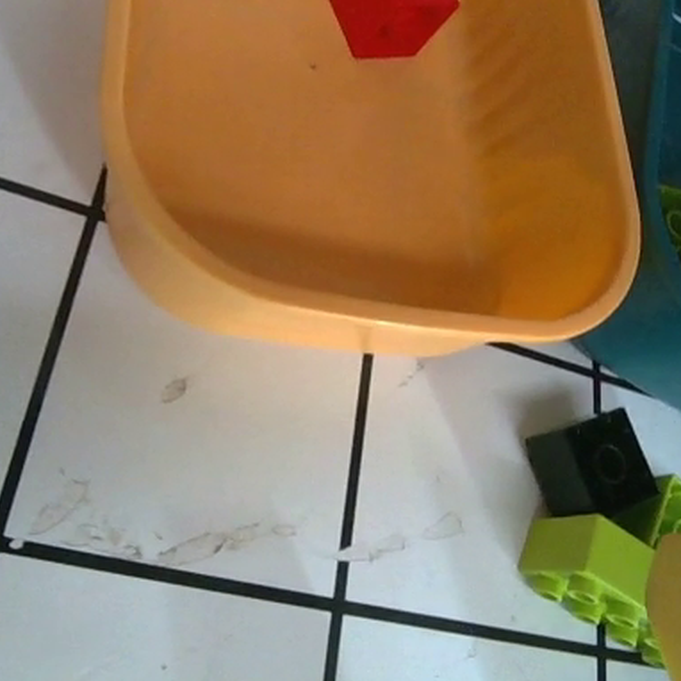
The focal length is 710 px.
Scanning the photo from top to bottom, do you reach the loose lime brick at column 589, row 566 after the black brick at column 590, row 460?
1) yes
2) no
1) yes
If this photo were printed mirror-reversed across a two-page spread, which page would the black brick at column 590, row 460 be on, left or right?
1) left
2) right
1) left
